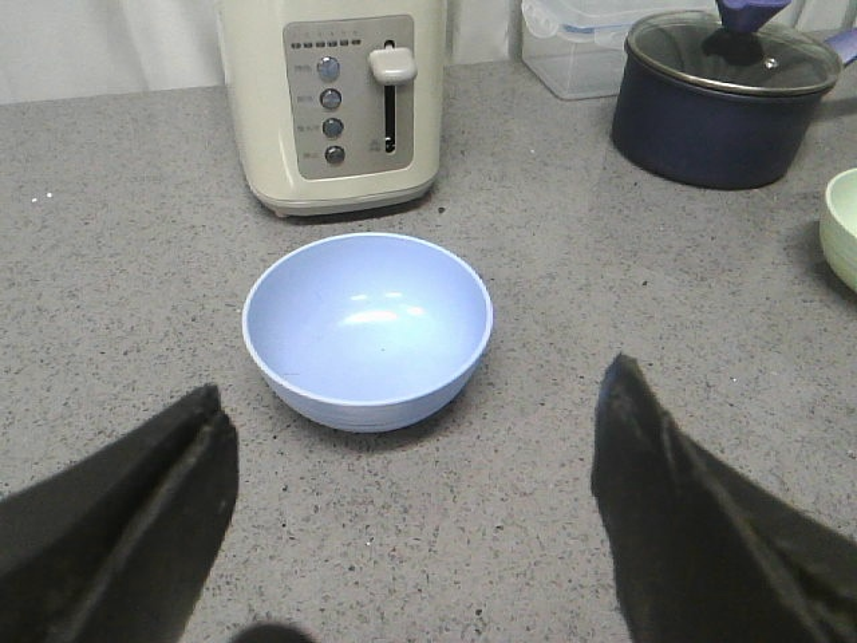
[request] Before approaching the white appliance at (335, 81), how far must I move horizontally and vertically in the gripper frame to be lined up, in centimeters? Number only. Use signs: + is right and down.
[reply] (-5.5, -5.1)
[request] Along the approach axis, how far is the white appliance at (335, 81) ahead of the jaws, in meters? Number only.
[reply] 0.349
